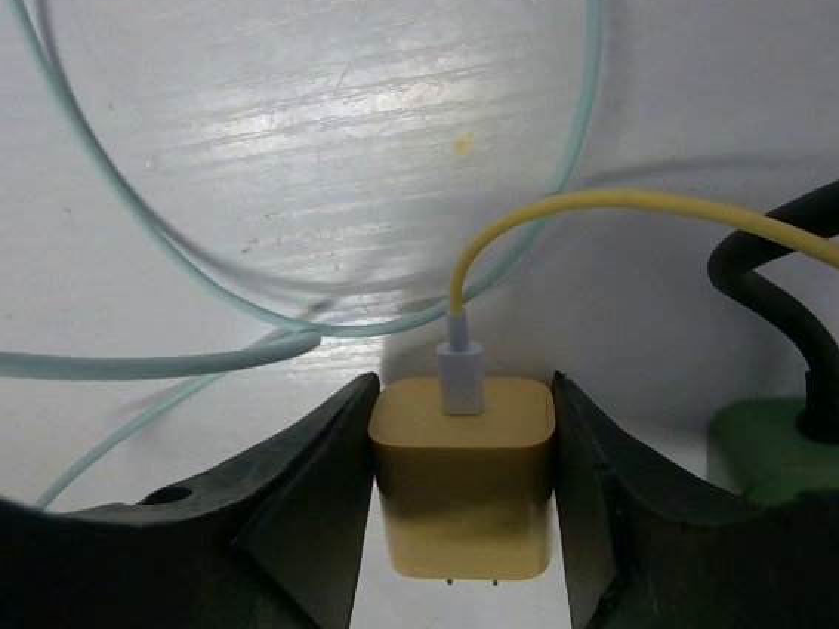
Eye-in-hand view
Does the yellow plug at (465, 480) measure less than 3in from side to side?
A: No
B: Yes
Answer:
B: Yes
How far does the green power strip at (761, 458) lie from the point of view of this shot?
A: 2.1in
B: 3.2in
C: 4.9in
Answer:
C: 4.9in
